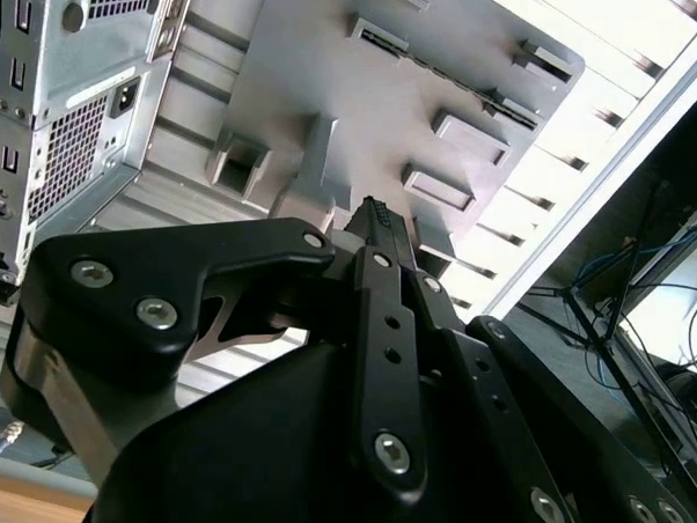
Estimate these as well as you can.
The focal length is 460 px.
From this vantage point, how far off is the point at <648, 368>? (Unit: millimetres)
Answer:
~1144 mm
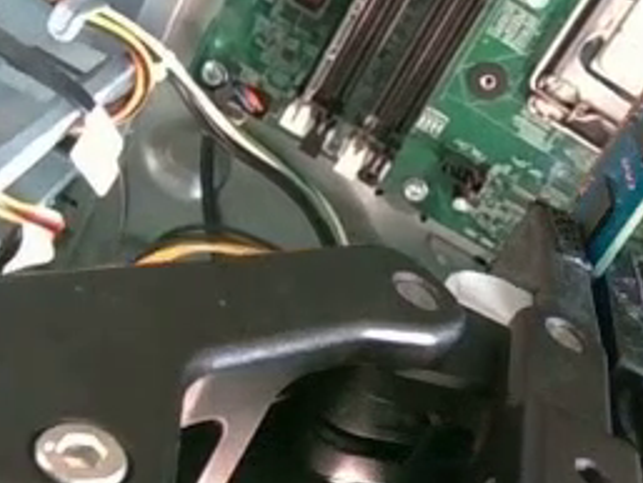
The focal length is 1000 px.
From this vantage point, how far off is the point at <198, 203>? (Unit: millimetres)
Answer:
~355 mm
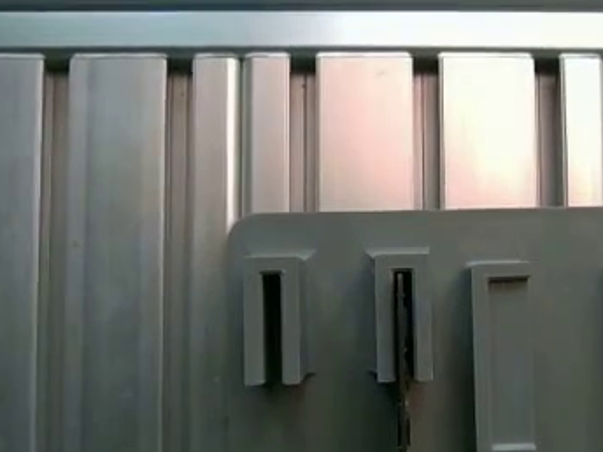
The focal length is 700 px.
From this vantage point, how far off is the point at <461, 32>? (Unit: millimetres)
Answer:
~223 mm
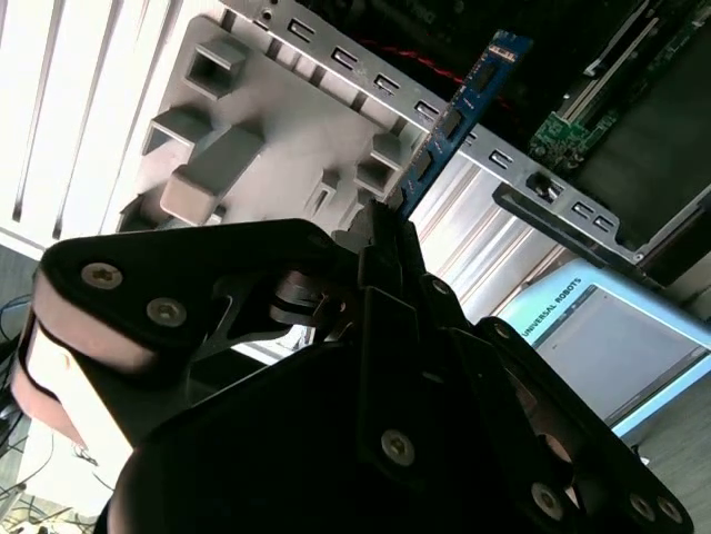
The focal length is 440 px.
From this vantage point, how far off is the point at <20, 102>? (Unit: millimetres)
Answer:
~379 mm
